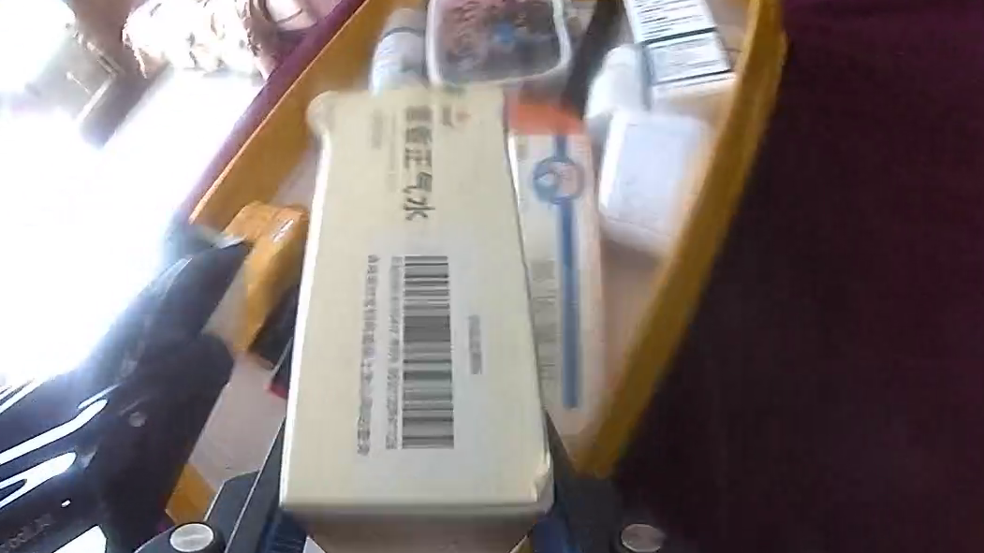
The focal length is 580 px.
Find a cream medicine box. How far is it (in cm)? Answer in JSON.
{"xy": [414, 454], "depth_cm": 9.1}
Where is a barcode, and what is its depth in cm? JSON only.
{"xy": [424, 272], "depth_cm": 11.1}
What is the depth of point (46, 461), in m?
0.12
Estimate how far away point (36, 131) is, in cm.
254.1
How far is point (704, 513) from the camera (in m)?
0.15
